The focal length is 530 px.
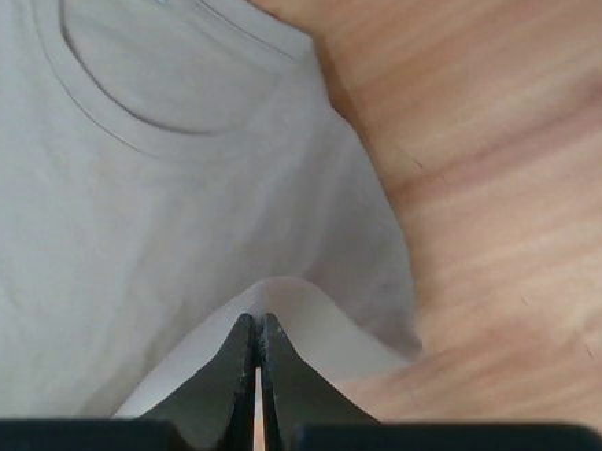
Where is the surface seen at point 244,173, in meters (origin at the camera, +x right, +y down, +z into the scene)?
(-0.032, -0.029, 0.297)

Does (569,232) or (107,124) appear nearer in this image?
(569,232)

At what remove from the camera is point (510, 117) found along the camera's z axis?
26.0 centimetres

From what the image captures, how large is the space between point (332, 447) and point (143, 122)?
29.6 centimetres

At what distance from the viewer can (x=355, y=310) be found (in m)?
0.288

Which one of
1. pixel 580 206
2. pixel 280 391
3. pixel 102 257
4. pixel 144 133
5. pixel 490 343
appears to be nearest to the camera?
pixel 280 391

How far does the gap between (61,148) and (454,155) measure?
0.230 metres

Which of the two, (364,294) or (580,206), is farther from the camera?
(364,294)

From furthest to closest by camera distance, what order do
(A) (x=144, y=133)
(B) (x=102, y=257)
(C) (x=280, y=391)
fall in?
1. (B) (x=102, y=257)
2. (A) (x=144, y=133)
3. (C) (x=280, y=391)

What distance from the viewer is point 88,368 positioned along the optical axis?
1.145 ft

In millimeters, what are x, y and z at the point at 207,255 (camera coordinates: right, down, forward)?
(-55, 18, 312)

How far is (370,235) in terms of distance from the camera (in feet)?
0.939

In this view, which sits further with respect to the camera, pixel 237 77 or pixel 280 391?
pixel 237 77

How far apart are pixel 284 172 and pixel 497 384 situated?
0.161 m

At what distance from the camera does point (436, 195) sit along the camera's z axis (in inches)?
10.84

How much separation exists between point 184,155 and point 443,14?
0.152 meters

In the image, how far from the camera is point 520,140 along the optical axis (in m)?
0.261

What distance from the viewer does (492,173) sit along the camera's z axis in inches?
10.52

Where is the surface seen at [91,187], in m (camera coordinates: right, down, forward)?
(-0.130, -0.024, 0.321)

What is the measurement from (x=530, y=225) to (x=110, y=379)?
0.274 m

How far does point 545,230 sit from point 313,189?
11.7 cm

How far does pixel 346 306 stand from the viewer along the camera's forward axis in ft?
0.954

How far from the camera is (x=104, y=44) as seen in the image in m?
0.302
